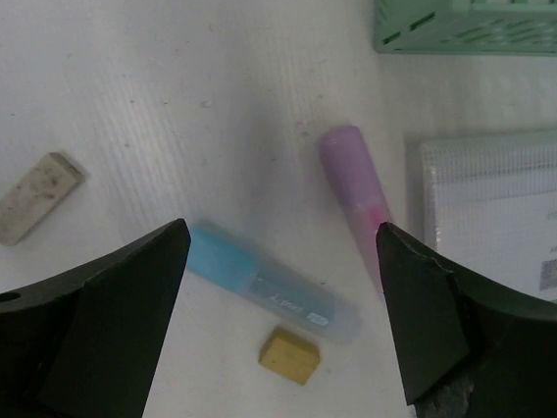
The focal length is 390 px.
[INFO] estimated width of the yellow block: 3.5 centimetres.
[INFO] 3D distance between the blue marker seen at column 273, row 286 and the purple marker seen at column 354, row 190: 7.0 centimetres.
